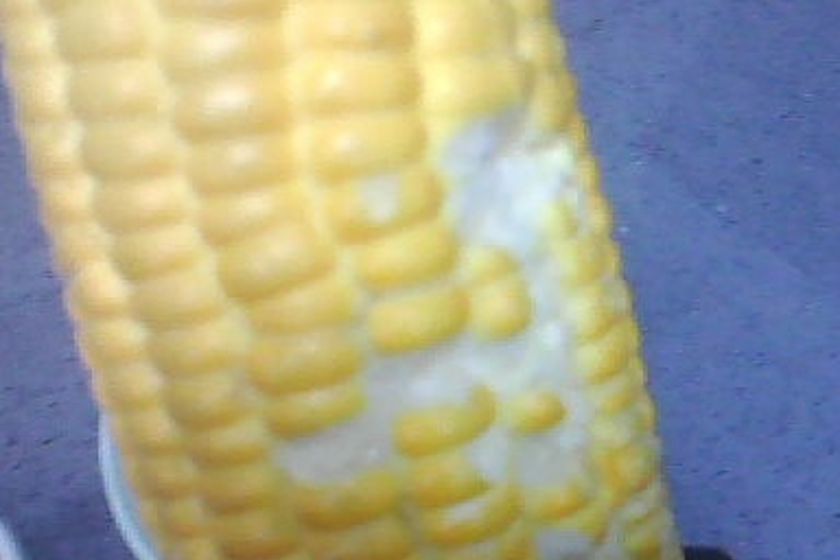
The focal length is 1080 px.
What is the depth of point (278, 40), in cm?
7.4
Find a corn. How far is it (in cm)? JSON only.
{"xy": [327, 215], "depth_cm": 7.7}
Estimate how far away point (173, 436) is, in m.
0.083
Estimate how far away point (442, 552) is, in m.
0.084
